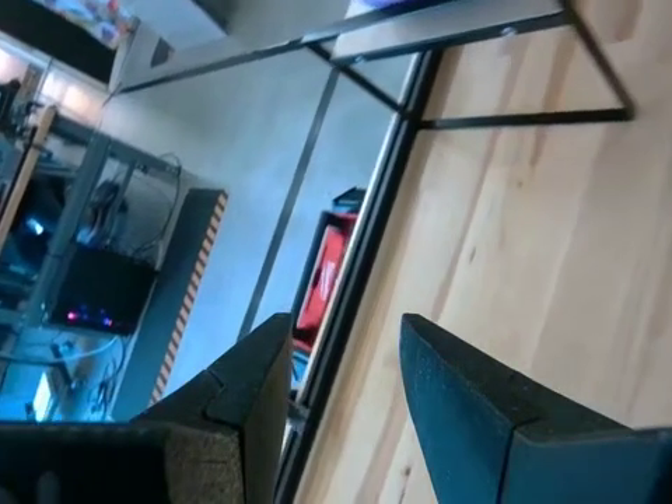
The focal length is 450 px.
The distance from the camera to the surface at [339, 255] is 118.6 cm.
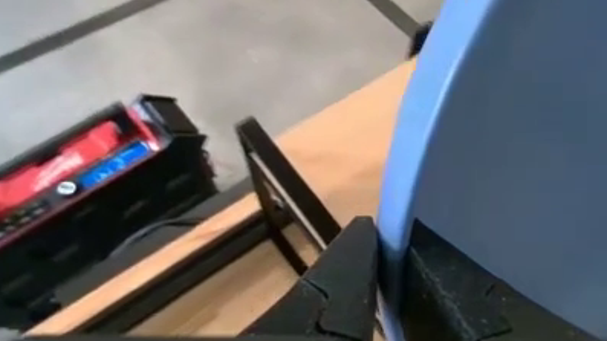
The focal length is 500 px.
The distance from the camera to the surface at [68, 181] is 98.5 cm.
